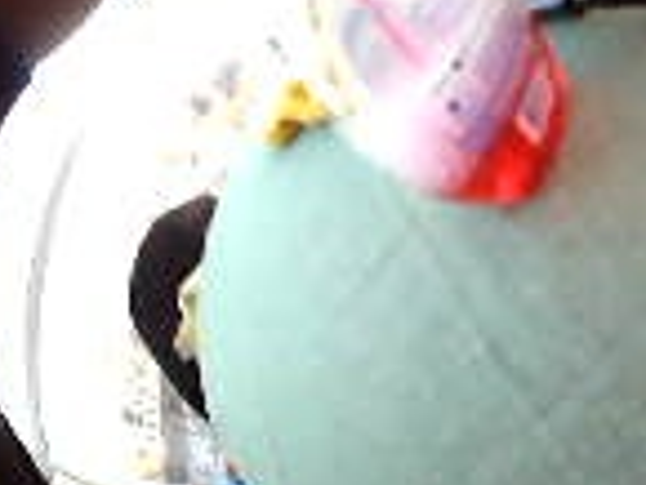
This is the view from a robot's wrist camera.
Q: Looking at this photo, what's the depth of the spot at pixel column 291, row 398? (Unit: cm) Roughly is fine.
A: 26 cm
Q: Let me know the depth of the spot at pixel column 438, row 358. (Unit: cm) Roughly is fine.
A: 16 cm
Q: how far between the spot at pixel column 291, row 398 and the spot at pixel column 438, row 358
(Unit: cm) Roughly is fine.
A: 14 cm
